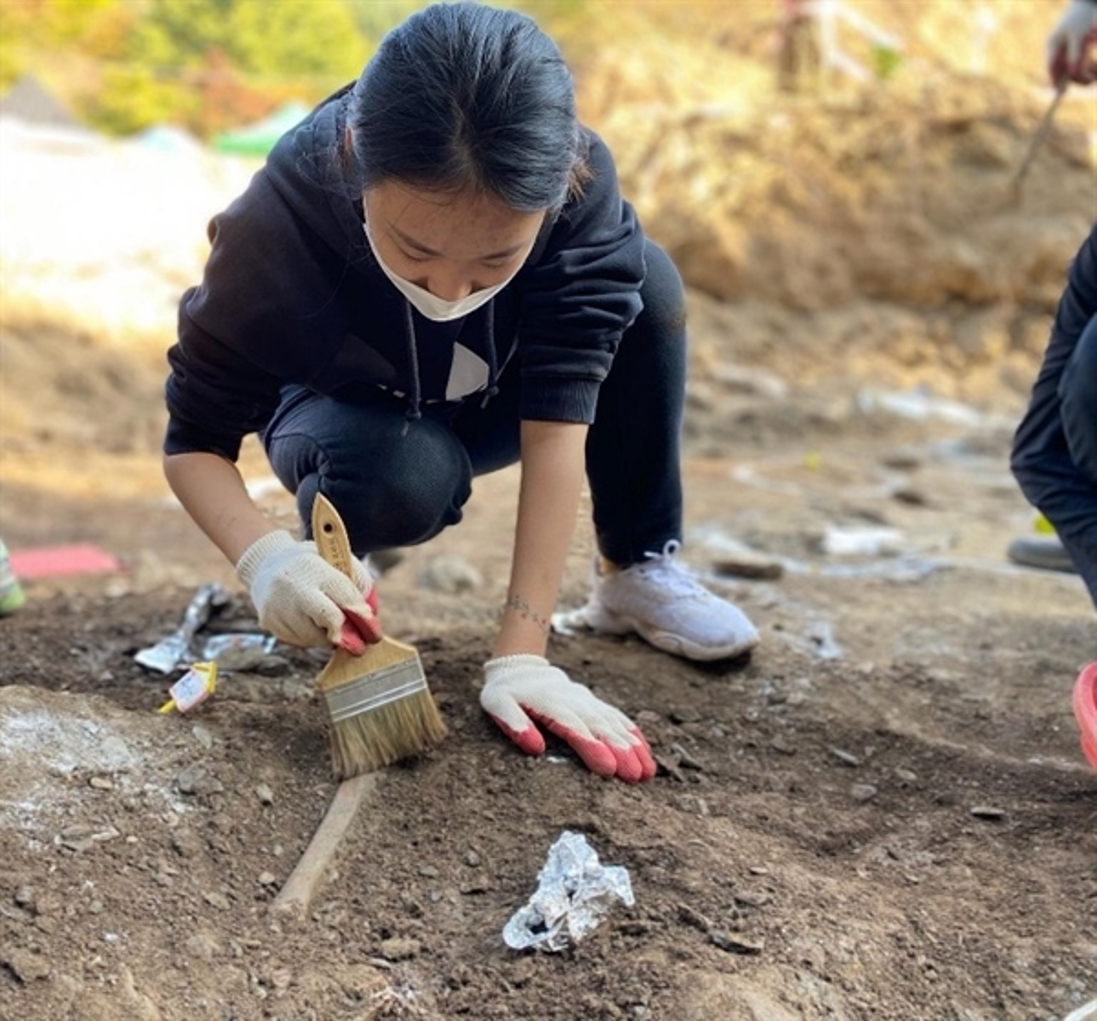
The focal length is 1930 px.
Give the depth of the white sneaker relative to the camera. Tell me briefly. Depth: 1.91 metres.
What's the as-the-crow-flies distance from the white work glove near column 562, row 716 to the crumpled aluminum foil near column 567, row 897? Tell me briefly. About 0.22 metres.
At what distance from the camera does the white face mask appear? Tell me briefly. Maybe 1.58 metres.
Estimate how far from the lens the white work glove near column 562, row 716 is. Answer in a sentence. The camera is 1.65 metres from the white work glove near column 562, row 716.
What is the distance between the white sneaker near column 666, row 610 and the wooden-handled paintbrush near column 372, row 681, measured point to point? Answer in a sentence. That's roughly 0.41 metres.
